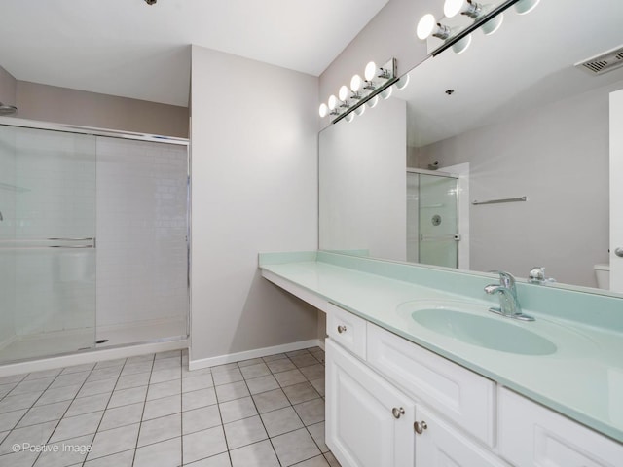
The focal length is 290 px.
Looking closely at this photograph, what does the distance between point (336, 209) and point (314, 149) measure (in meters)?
0.63

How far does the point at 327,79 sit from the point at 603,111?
77.5 inches

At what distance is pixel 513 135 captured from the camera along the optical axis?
116 centimetres

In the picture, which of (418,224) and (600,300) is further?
(418,224)

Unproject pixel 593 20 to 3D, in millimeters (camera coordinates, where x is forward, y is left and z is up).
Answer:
(934, -899, 679)

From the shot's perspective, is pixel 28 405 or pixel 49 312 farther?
pixel 49 312

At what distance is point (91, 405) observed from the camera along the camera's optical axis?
1.75 meters

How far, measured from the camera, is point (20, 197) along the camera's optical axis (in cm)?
253

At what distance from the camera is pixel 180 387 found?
6.41ft

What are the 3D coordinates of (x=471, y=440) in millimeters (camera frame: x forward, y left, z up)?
(687, -376, -486)

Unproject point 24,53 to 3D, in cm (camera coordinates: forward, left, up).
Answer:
(227, 222, 140)

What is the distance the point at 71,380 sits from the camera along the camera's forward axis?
80.2 inches

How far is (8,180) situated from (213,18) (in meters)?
2.21

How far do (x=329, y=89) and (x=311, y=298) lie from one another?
71.7 inches

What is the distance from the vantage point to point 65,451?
4.53ft

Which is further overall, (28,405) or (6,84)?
(6,84)

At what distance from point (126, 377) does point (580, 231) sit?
270 cm

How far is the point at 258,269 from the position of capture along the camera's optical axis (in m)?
2.40

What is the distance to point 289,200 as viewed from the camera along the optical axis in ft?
8.26

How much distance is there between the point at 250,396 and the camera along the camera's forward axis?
6.05 feet

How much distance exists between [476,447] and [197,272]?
1969 mm

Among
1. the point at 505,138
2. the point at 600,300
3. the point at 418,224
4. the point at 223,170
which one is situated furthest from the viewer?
the point at 223,170

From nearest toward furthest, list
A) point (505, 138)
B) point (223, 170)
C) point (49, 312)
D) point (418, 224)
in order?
point (505, 138), point (418, 224), point (223, 170), point (49, 312)
